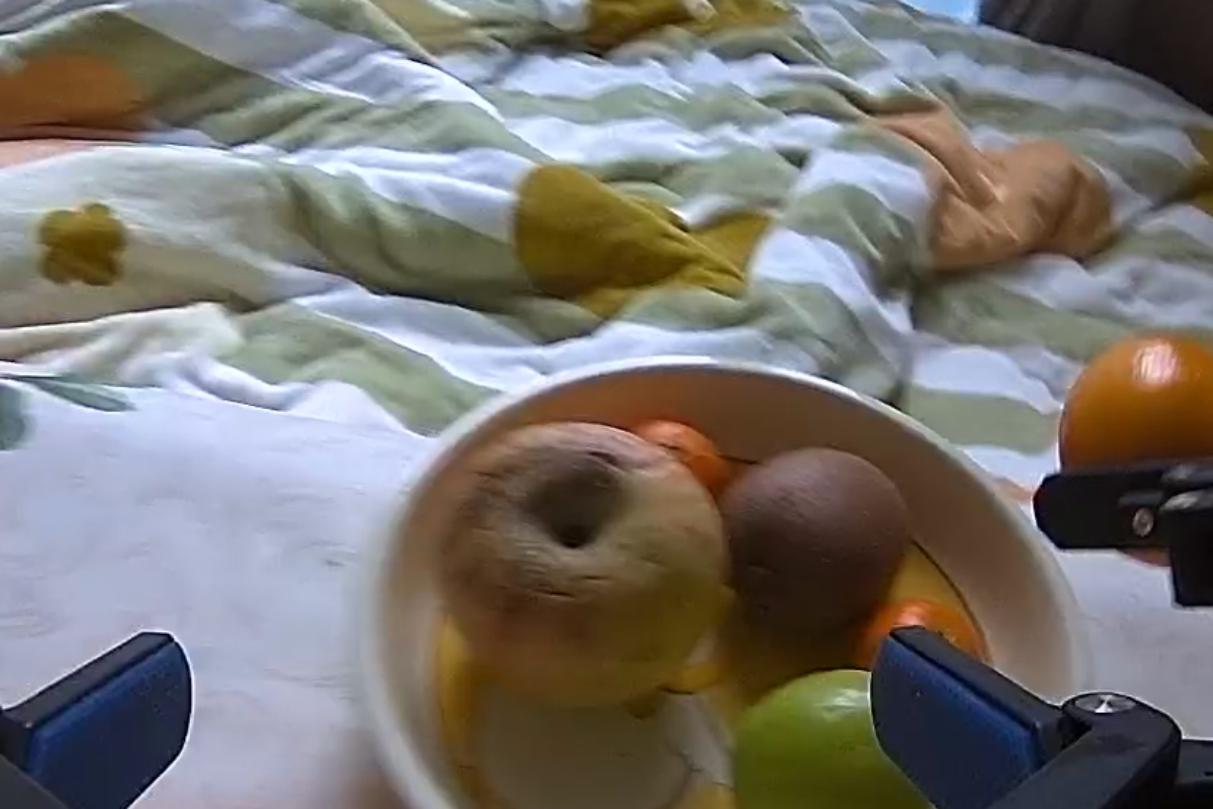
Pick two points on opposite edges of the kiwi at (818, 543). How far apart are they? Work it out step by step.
Real size ≈ 5.2 cm
Edge pixels: (806, 449), (830, 638)
Size in the image = √((830 - 806)² + (638 - 449)²) = 191 px
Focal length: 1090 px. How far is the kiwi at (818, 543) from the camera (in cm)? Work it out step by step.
Distance = focal length · real size / size in the image = 1090 · 5.2 / 191 = 29.7 cm
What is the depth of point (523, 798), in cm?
25.6
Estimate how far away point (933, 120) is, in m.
0.859
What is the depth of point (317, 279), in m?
0.707
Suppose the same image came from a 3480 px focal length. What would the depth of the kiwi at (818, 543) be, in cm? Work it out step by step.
Distance = focal length · real size / size in the image = 3480 · 5.2 / 191 = 94.7 cm
